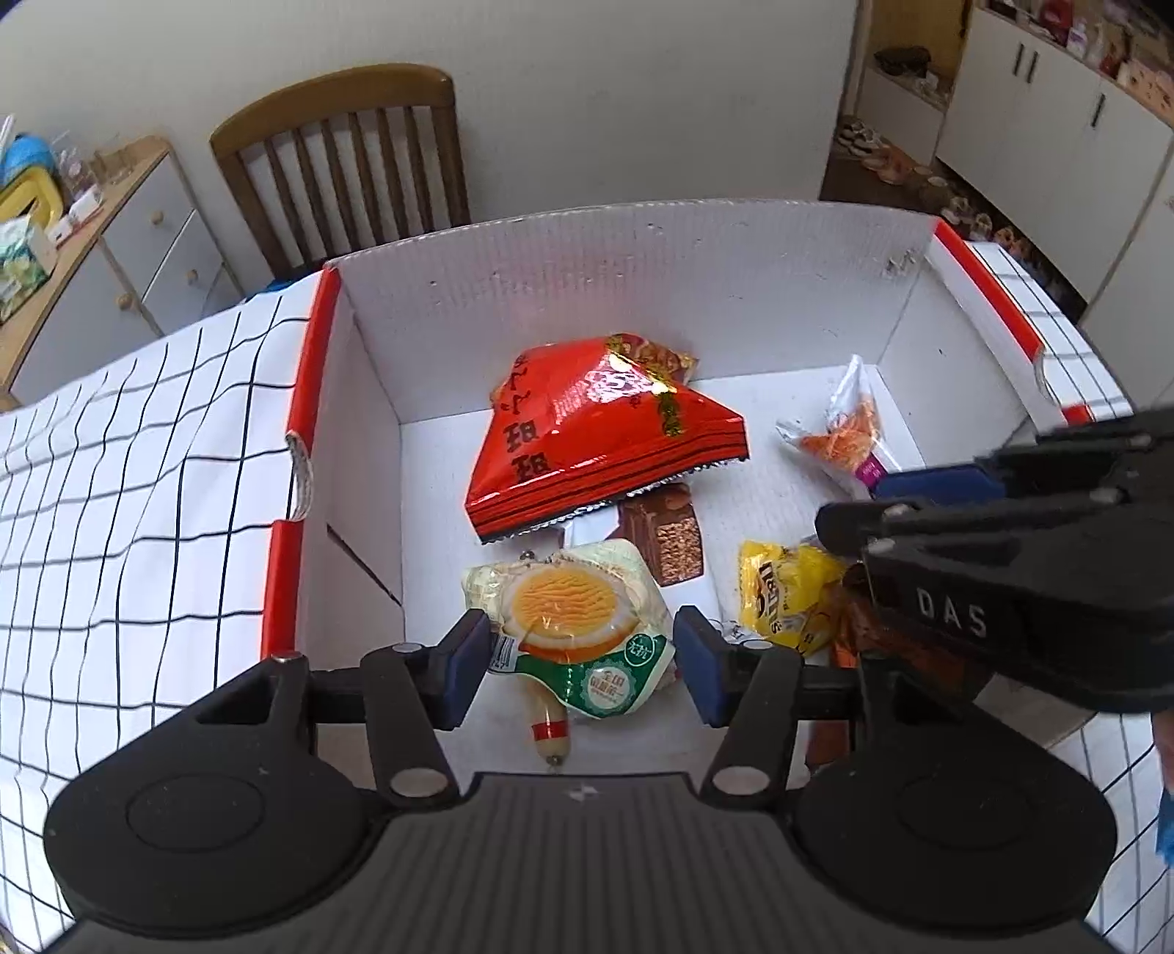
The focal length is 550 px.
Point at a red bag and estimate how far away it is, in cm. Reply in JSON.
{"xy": [594, 434], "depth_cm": 19.0}
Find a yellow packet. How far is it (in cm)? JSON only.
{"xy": [781, 599], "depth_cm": 19.2}
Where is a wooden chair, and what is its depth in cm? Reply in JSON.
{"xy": [355, 98], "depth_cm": 62.9}
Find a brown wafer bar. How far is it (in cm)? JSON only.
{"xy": [664, 533], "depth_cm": 20.2}
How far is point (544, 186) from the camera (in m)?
0.916
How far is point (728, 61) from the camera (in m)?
0.732
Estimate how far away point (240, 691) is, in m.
0.076
